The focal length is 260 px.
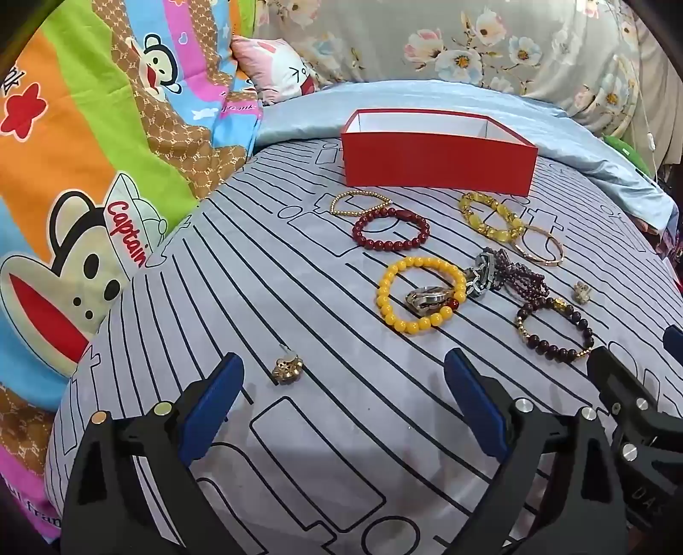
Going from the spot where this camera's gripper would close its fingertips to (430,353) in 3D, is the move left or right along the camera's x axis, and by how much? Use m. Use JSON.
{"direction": "right", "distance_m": 0.051}

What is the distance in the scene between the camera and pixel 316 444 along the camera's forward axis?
10.9 centimetres

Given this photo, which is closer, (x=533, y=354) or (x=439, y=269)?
(x=533, y=354)

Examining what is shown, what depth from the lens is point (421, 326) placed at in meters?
0.14

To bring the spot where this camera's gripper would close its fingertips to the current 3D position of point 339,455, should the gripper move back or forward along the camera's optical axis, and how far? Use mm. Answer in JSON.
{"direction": "back", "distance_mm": 26}

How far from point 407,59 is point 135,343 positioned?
4.249 feet

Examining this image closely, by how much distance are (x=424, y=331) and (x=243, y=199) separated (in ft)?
0.85

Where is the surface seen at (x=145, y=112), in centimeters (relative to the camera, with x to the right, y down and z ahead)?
(-30.9, -26.0, 26.4)

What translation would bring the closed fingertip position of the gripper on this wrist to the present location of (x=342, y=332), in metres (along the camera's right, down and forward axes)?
(0.001, -0.001, 0.026)

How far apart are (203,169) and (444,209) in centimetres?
42.2

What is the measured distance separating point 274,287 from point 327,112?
49.0 centimetres

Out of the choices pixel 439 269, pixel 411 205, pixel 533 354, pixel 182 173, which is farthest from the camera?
pixel 182 173

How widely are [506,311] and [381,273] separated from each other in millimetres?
94

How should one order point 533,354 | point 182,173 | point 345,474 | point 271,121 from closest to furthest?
point 345,474, point 533,354, point 182,173, point 271,121

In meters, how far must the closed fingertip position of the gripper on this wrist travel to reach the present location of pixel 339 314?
0.04

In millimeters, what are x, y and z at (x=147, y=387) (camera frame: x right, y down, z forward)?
(-134, 76, 132)

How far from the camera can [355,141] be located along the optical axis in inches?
9.93

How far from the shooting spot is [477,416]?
0.07 meters

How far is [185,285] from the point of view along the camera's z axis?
0.657 ft

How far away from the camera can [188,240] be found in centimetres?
24.9

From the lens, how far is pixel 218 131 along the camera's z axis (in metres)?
0.44

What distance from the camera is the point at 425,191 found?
266mm

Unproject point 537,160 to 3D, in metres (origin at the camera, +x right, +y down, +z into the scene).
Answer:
(0.355, -0.212, 0.342)

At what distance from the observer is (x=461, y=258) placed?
0.19 meters

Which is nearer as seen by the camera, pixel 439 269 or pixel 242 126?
pixel 439 269

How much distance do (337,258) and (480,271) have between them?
0.11 meters

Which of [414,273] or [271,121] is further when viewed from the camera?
[271,121]
